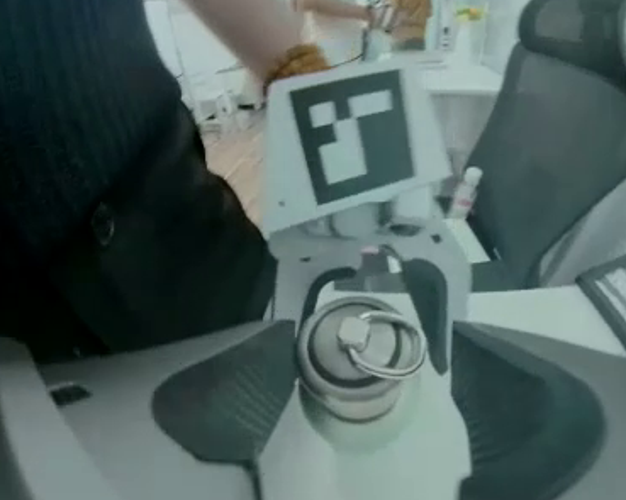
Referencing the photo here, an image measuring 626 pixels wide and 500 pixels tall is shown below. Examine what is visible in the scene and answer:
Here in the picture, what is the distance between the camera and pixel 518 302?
0.740 ft

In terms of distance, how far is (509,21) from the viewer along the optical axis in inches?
22.98

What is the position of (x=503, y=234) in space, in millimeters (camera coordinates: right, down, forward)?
(467, -22, 524)

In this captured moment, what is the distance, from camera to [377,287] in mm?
352

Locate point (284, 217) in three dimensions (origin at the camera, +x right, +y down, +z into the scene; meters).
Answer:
(-0.013, -0.014, 0.112)

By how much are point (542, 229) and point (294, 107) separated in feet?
1.820

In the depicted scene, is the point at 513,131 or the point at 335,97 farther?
the point at 513,131

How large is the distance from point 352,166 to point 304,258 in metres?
0.065

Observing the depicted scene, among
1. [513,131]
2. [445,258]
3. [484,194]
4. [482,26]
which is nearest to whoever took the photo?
[445,258]

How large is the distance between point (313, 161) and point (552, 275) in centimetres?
86.3

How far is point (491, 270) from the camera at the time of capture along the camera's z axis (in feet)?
1.171

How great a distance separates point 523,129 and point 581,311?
0.468m

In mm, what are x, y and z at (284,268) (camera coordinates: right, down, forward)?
(-17, 11, 150)

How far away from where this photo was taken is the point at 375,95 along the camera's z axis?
91 mm

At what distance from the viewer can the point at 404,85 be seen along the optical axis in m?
0.089

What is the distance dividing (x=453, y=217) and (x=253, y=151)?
93.55 inches

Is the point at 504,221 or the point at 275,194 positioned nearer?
the point at 275,194

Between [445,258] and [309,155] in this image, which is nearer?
[309,155]

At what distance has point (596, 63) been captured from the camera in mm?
189

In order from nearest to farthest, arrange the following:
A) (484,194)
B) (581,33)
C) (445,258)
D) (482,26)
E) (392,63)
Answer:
(392,63) < (445,258) < (581,33) < (484,194) < (482,26)

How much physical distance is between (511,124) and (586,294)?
491 mm

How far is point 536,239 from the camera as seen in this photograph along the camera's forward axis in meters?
0.405

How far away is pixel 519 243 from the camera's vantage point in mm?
461
